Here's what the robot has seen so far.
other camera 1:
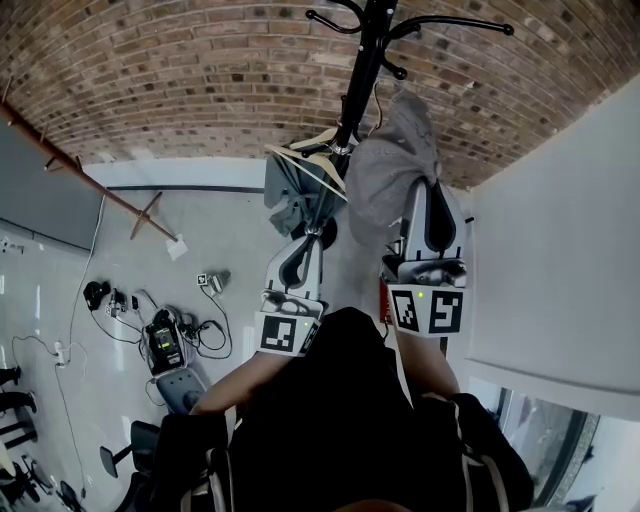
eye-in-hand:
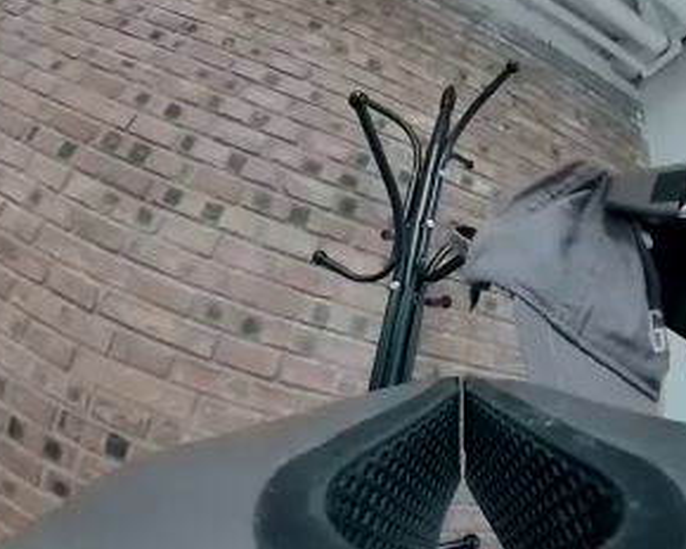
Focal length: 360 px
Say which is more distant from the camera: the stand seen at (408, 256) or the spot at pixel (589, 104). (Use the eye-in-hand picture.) the spot at pixel (589, 104)
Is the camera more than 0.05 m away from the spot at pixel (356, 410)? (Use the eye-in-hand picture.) yes
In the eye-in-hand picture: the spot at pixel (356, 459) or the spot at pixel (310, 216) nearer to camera the spot at pixel (356, 459)
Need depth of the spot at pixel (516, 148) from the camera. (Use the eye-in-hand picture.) ~0.894 m
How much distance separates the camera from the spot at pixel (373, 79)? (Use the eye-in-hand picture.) ~0.856 m
